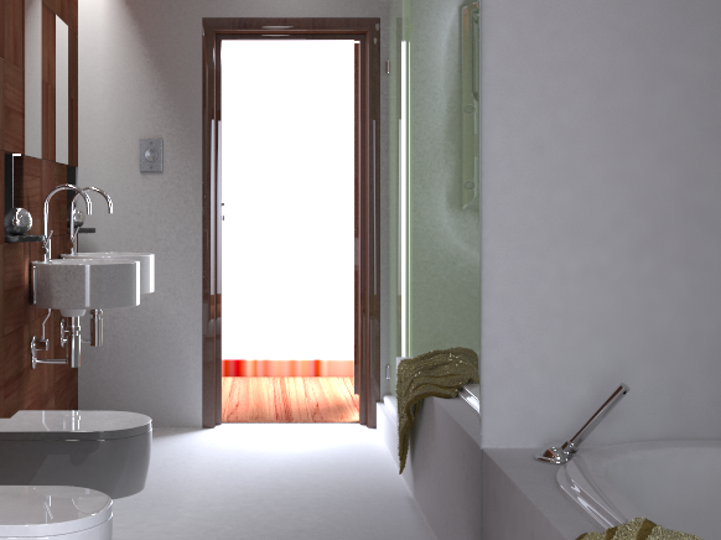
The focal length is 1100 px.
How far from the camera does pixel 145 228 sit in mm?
2803

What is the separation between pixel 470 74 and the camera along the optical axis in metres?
2.86

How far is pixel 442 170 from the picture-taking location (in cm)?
287

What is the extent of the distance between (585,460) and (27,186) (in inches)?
60.4

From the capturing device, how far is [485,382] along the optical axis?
293 centimetres

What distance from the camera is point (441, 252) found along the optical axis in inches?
113

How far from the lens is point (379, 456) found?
290 centimetres

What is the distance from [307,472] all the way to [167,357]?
1.54 feet

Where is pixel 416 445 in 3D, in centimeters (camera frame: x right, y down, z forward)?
(14, 45, 290)

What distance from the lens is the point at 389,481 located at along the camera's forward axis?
290cm

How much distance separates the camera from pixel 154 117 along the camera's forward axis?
9.15 feet

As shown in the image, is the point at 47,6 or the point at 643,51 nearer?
the point at 47,6

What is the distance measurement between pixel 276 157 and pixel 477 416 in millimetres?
848

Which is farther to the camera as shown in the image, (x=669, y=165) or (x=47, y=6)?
(x=669, y=165)

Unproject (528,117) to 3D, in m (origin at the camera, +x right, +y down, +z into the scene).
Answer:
(0.44, -0.40, 2.91)

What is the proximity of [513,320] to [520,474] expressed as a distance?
44 cm

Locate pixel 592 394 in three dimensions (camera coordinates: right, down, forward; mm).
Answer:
(601, 322, 2964)

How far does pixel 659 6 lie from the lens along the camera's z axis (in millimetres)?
2921

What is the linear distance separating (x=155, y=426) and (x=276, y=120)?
2.80 ft

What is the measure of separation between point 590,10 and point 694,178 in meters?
0.52
